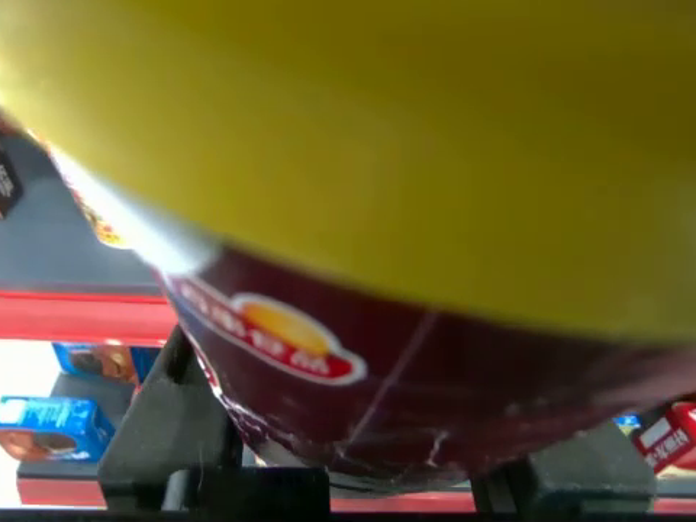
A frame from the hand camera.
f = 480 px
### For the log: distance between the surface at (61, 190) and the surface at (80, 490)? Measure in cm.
~44.9 centimetres

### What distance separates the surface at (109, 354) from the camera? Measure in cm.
~66.1 centimetres

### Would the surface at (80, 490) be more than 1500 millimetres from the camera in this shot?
no

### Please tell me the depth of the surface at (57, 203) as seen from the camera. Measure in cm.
~39.1 centimetres

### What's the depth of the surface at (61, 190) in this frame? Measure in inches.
~15.9 inches

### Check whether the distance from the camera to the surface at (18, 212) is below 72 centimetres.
yes

